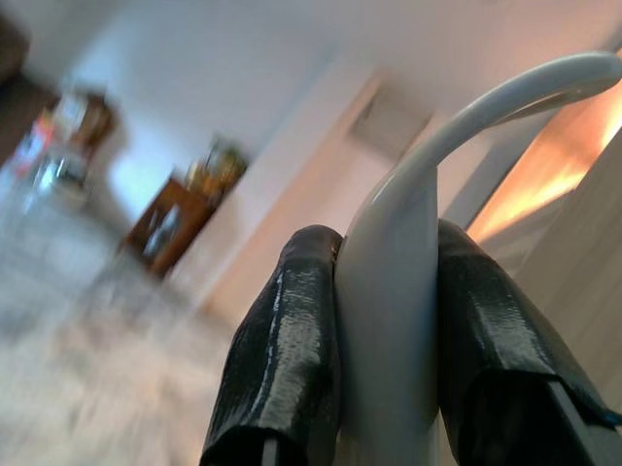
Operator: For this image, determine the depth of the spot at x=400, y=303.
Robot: Roughly 7.2 cm from the viewpoint.
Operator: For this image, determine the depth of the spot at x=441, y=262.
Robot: Roughly 7.1 cm from the viewpoint.
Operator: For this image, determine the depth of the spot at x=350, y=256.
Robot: Roughly 7.1 cm from the viewpoint.
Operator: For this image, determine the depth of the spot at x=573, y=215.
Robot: Roughly 88.5 cm from the viewpoint.
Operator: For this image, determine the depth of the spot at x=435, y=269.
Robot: Roughly 7.2 cm from the viewpoint.
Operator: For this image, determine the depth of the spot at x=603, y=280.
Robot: Roughly 85.5 cm from the viewpoint.
